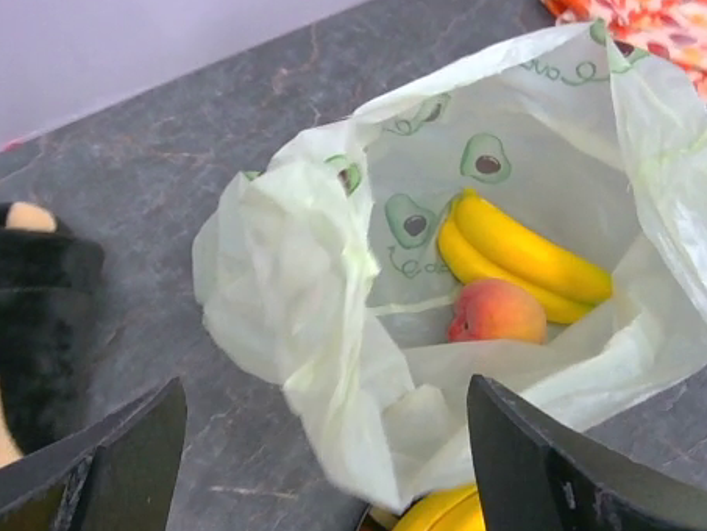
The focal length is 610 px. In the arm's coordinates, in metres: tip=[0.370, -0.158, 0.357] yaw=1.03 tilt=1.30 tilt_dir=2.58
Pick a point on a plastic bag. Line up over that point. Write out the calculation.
Plastic bag: pixel (325, 286)
Going straight down, the gripper lands at: (302, 527)
Offset right in the image ≈ 0.004 m
Offset up in the image ≈ 0.069 m
Image right, in the arm's axes = (cos(yaw), sin(yaw)) = (cos(1.03), sin(1.03)) = (0.515, 0.857)
Image up, in the arm's axes = (-sin(yaw), cos(yaw)) = (-0.857, 0.515)
Move = offset right · image right + offset up · image up = 0.004 · (0.515, 0.857) + 0.069 · (-0.857, 0.515) = (-0.057, 0.039) m
New position = tip + move = (0.370, -0.158) + (-0.057, 0.039) = (0.313, -0.119) m
Distance to move = √((-0.057)² + 0.039²) = 0.069 m
Lined up before moving (within 0.02 m)? 0.069 ≥ 0.02, so no
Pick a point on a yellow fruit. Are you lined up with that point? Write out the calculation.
Yellow fruit: pixel (495, 235)
Going straight down, the gripper lands at: (302, 527)
Offset right in the image ≈ 0.157 m
Offset up in the image ≈ 0.226 m
Image right, in the arm's axes = (cos(yaw), sin(yaw)) = (cos(1.03), sin(1.03)) = (0.515, 0.857)
Image up, in the arm's axes = (-sin(yaw), cos(yaw)) = (-0.857, 0.515)
Move = offset right · image right + offset up · image up = 0.157 · (0.515, 0.857) + 0.226 · (-0.857, 0.515) = (-0.113, 0.251) m
New position = tip + move = (0.370, -0.158) + (-0.113, 0.251) = (0.257, 0.093) m
Distance to move = √((-0.113)² + 0.251²) = 0.275 m
Lined up (within 0.02 m)? 0.275 ≥ 0.02, so no
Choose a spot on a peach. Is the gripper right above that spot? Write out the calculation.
Peach: pixel (495, 310)
Going straight down, the gripper lands at: (302, 527)
Offset right in the image ≈ 0.145 m
Offset up in the image ≈ 0.153 m
Image right, in the arm's axes = (cos(yaw), sin(yaw)) = (cos(1.03), sin(1.03)) = (0.515, 0.857)
Image up, in the arm's axes = (-sin(yaw), cos(yaw)) = (-0.857, 0.515)
Move = offset right · image right + offset up · image up = 0.145 · (0.515, 0.857) + 0.153 · (-0.857, 0.515) = (-0.056, 0.203) m
New position = tip + move = (0.370, -0.158) + (-0.056, 0.203) = (0.314, 0.045) m
Distance to move = √((-0.056)² + 0.203²) = 0.211 m
Lined up (within 0.02 m)? 0.211 ≥ 0.02, so no
